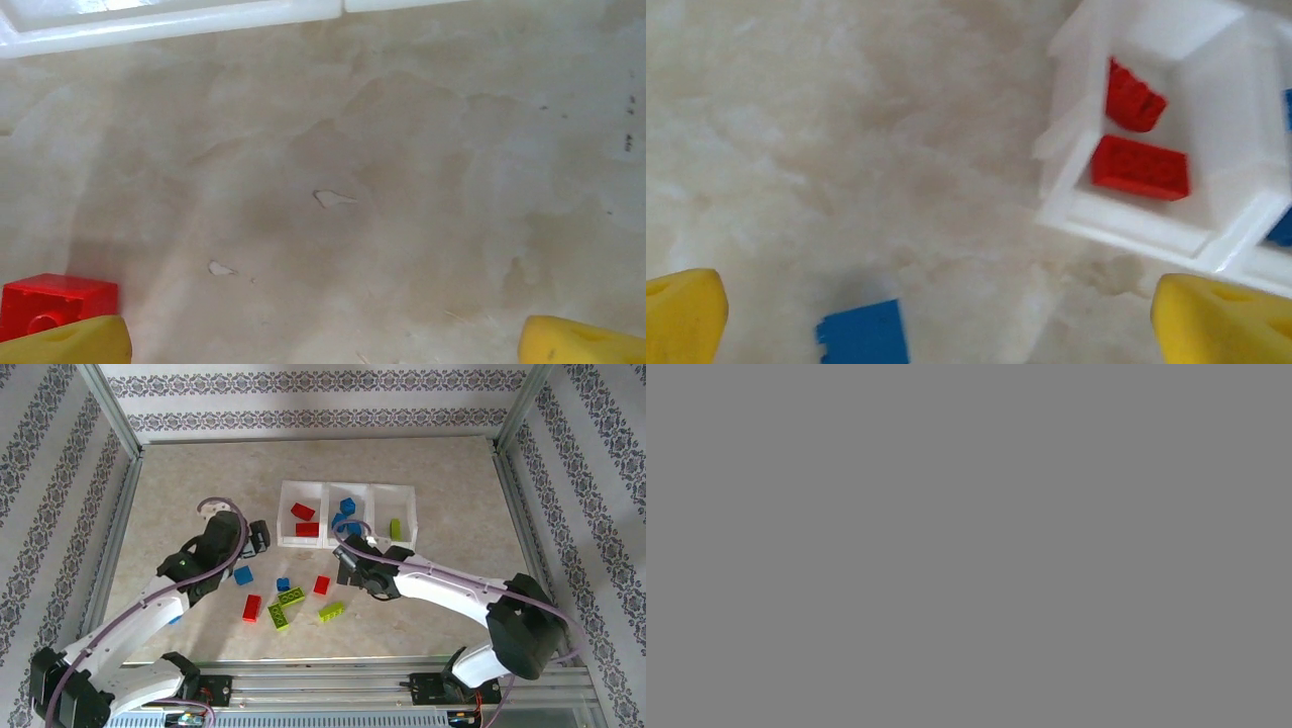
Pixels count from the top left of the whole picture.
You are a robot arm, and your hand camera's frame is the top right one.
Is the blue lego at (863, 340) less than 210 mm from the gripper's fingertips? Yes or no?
Yes.
